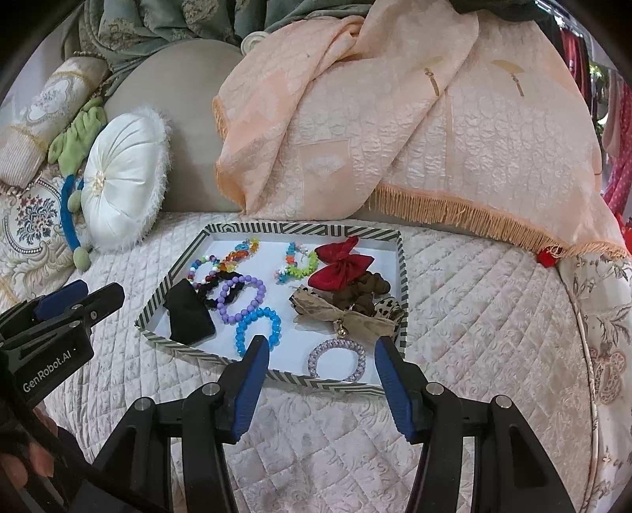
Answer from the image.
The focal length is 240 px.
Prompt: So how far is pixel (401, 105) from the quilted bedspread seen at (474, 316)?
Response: 30.7 cm

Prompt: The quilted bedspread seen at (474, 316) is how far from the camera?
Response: 26.0 cm

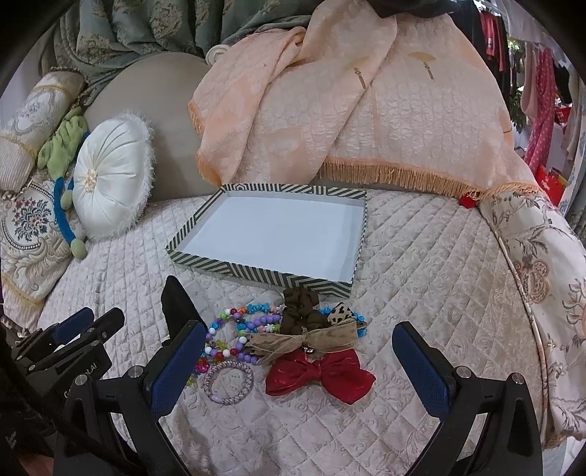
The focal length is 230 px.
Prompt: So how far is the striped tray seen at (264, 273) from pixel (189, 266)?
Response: 15.7 cm

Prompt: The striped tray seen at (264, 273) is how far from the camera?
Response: 30.7 cm

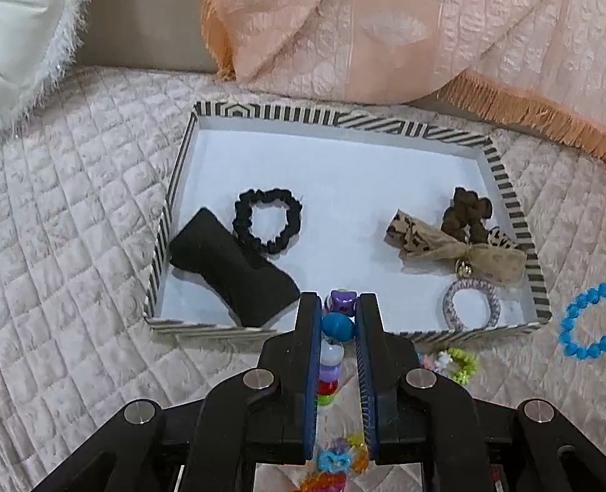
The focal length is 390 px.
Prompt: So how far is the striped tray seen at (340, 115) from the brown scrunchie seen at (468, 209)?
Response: 15.8 cm

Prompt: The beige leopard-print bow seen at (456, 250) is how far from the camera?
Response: 31.4 cm

